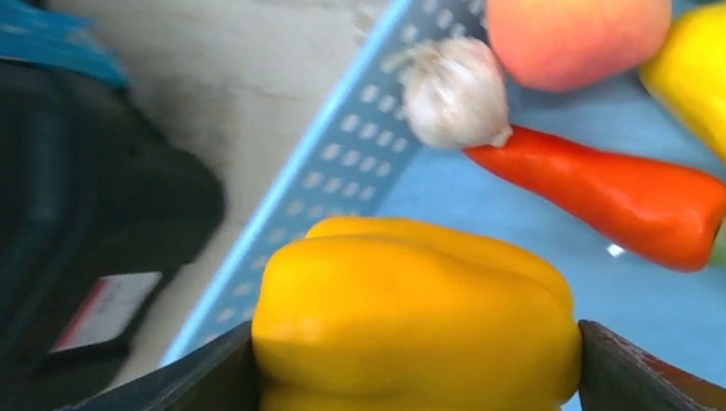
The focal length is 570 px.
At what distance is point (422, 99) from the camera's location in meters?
0.220

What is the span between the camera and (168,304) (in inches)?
14.79

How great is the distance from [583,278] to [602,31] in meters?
0.116

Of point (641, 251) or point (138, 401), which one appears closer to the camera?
point (138, 401)

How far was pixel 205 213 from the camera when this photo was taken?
0.339 m

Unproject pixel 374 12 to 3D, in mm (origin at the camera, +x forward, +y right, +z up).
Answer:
(322, 7, 110)

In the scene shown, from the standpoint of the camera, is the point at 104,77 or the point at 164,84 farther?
the point at 164,84

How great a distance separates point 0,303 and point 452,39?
0.222 m

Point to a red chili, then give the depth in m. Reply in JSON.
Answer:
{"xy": [611, 195], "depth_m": 0.216}

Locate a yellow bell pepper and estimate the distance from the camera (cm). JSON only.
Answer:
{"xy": [417, 345], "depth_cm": 12.3}

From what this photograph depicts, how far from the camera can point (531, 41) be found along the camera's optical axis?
205 millimetres

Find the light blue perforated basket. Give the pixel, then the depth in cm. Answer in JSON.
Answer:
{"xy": [339, 144], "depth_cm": 24.8}

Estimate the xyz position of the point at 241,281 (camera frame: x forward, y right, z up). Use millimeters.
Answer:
(259, -52, -33)

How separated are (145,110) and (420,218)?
0.703ft

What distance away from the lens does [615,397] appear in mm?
107

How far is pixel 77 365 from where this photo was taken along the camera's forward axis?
346 millimetres

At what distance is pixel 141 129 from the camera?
1.083 ft

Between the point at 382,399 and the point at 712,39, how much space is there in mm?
177

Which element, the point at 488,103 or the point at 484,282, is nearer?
the point at 484,282

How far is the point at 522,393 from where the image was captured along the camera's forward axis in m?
0.129
